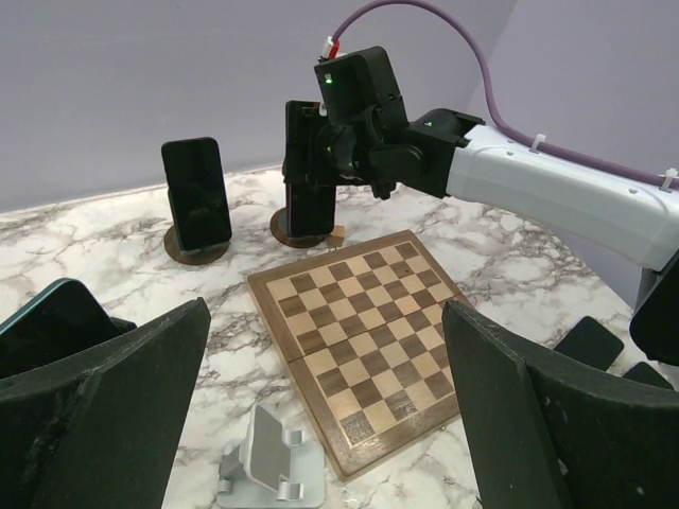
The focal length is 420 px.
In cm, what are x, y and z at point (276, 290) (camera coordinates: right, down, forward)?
(-9.1, 4.2, 57.1)

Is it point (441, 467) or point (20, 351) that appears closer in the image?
point (20, 351)

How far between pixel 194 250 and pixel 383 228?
1.050 feet

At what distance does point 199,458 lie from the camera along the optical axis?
0.440 metres

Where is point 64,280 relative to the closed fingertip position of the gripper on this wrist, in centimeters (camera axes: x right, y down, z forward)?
(-16.3, -0.6, 10.1)

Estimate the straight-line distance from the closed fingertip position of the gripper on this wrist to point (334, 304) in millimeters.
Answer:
426

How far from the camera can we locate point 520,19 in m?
0.793

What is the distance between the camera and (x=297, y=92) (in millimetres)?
704

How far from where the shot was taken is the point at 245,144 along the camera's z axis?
0.729 m

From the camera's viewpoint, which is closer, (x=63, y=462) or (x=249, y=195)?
(x=63, y=462)

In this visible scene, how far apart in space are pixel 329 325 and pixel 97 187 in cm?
43.2

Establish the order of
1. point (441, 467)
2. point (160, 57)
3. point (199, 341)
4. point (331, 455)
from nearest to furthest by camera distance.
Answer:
1. point (199, 341)
2. point (331, 455)
3. point (441, 467)
4. point (160, 57)

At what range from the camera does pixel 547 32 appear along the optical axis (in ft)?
2.480

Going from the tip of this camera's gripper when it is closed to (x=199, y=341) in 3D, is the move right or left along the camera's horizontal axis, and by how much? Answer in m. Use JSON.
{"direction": "left", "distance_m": 0.042}

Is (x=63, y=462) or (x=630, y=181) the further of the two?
(x=630, y=181)

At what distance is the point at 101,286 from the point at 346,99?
16.06 inches

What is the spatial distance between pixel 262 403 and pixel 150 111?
17.60 inches

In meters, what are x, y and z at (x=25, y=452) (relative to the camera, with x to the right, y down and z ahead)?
(-0.049, 0.030, 0.064)

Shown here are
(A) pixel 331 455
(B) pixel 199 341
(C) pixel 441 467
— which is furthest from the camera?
(C) pixel 441 467

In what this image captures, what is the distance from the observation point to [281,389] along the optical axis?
50.7cm

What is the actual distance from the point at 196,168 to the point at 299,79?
264 mm

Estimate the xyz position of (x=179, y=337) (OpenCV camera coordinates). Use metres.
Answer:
(-0.048, 0.023, 0.123)

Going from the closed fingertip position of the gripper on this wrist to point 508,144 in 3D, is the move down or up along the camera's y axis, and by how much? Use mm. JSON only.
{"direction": "up", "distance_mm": 116}

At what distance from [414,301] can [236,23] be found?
466 mm

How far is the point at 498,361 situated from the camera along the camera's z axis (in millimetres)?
100

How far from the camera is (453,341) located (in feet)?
0.451

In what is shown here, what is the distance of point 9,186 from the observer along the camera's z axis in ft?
1.914
